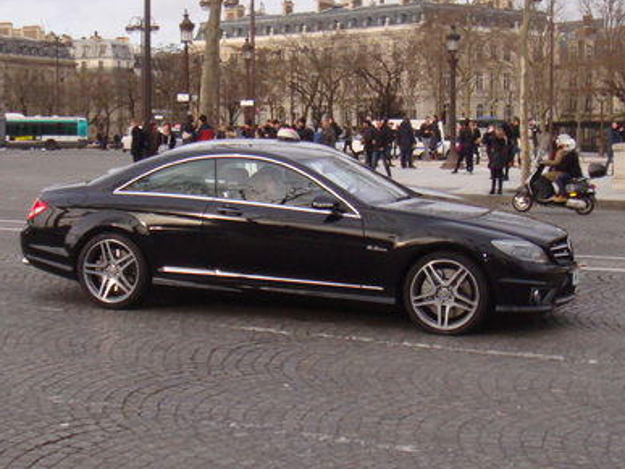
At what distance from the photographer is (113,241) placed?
8571 millimetres

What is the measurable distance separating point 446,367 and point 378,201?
189 centimetres

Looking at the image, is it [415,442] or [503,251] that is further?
[503,251]

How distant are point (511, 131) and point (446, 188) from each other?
6.60 metres

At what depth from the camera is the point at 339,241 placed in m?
7.90

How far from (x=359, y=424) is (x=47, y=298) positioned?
4.55m

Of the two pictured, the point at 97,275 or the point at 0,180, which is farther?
the point at 0,180

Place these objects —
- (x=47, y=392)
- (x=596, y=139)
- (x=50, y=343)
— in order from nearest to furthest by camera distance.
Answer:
(x=47, y=392) < (x=50, y=343) < (x=596, y=139)

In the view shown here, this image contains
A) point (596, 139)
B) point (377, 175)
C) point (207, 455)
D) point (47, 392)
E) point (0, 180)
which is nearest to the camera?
point (207, 455)

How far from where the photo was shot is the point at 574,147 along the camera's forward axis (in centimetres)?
1985

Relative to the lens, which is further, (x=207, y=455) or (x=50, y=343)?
(x=50, y=343)

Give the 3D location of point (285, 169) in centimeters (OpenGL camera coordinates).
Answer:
(-22, 52, -831)

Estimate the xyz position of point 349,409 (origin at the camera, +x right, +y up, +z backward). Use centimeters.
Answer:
(20, -95, -572)

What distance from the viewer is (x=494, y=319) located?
838 centimetres

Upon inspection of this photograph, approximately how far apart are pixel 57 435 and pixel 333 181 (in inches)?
143

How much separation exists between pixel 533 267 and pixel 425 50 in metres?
70.2

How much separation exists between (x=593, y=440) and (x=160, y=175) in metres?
4.58

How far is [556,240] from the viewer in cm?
794

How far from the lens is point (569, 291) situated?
795 cm

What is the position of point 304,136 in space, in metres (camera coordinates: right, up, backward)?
(-0.26, 3.07, -32.83)

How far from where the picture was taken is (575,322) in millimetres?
8271

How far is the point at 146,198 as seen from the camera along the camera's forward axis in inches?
336

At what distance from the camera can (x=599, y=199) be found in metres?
22.6
